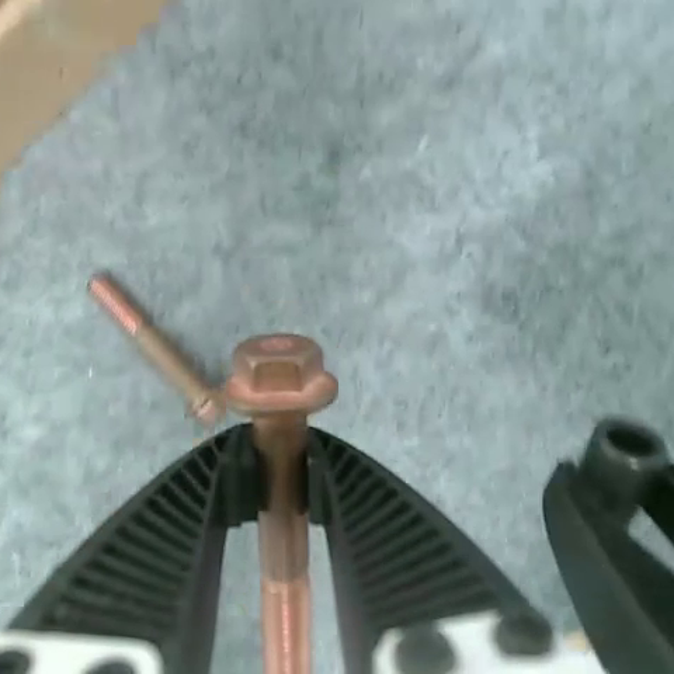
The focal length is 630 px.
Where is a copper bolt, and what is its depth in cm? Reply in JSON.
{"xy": [205, 403], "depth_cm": 24.9}
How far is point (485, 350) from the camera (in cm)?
27.5
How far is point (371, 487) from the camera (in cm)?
10.3
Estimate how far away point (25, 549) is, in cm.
25.7
